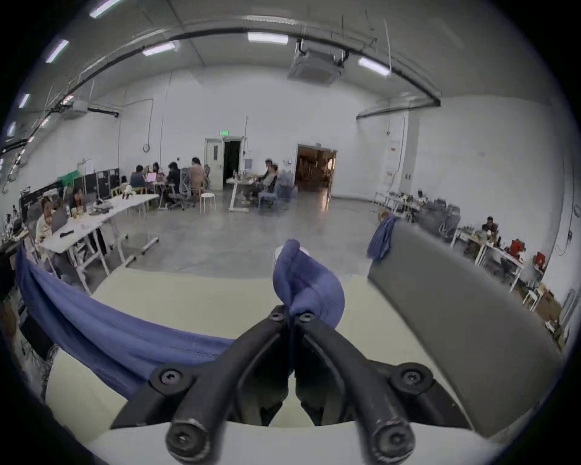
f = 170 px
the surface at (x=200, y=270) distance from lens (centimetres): 185.7
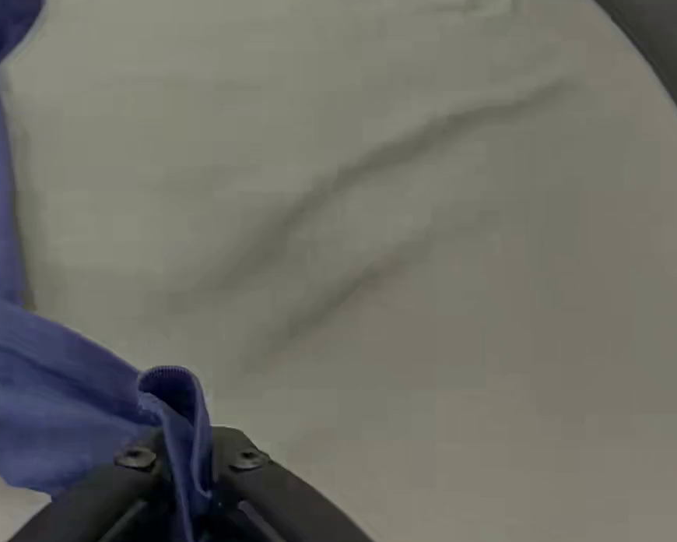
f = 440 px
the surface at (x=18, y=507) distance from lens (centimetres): 16.3
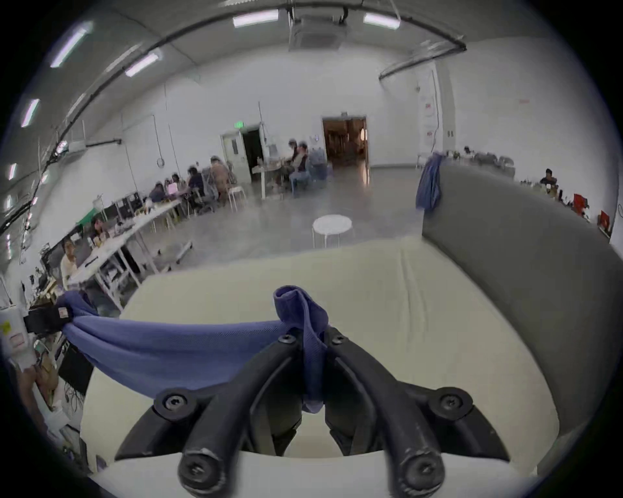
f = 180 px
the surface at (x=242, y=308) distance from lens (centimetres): 74.3
